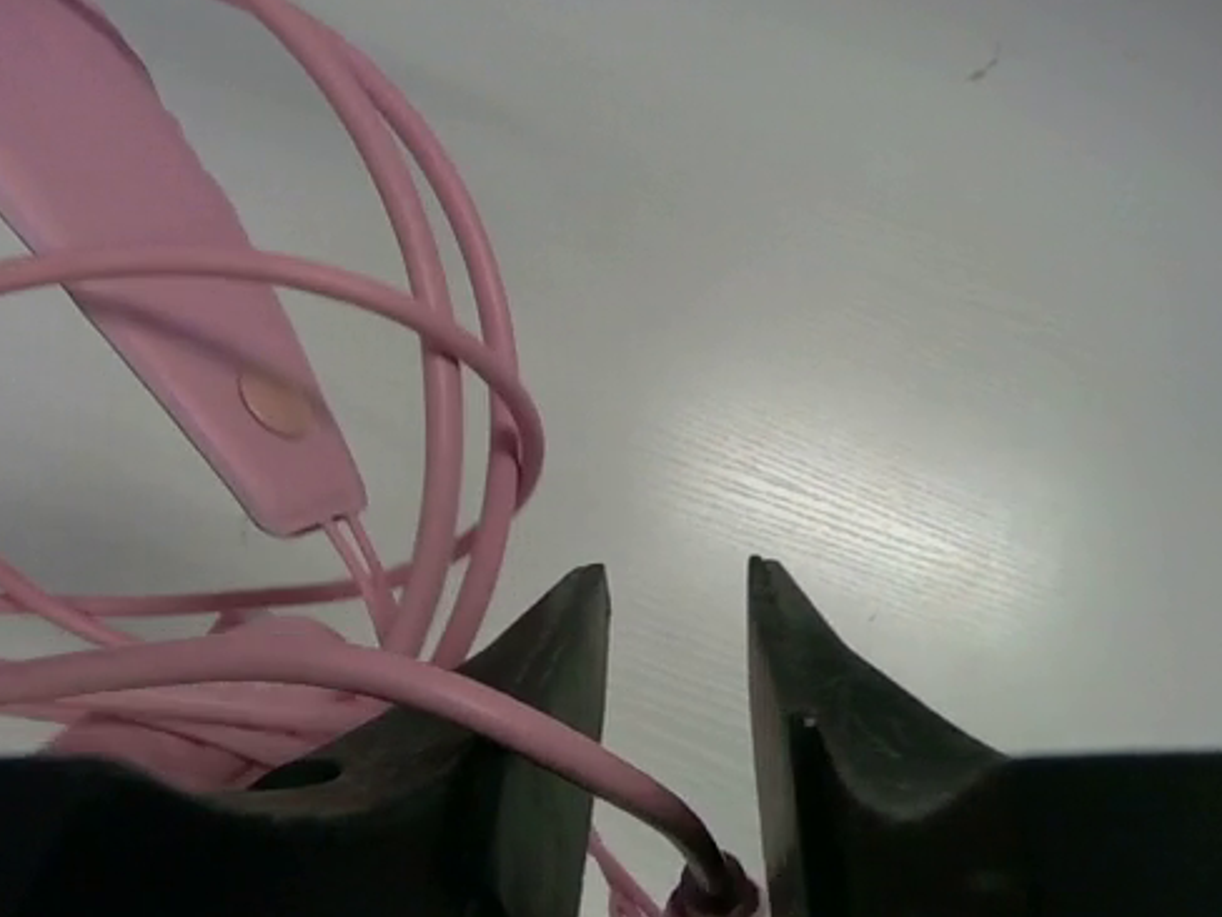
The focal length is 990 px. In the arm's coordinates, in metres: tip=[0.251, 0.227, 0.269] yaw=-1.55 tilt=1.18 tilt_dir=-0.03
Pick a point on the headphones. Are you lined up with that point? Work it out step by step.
Headphones: at (31, 88)
Spot straight below the gripper: (626, 699)
Offset right in the image ≈ -0.094 m
Offset up in the image ≈ 0.066 m
Image right, in the arm's axes = (cos(yaw), sin(yaw)) = (cos(-1.55), sin(-1.55)) = (0.021, -1.000)
Image up, in the arm's axes = (-sin(yaw), cos(yaw)) = (1.000, 0.021)
Move = offset right × image right + offset up × image up = -0.094 × (0.021, -1.000) + 0.066 × (1.000, 0.021) = (0.064, 0.095) m
Goal = tip + move = (0.251, 0.227) + (0.064, 0.095) = (0.315, 0.322) m
Distance to move = √(0.064² + 0.095²) = 0.115 m
Lined up (within 0.02 m)? 0.115 ≥ 0.02, so no
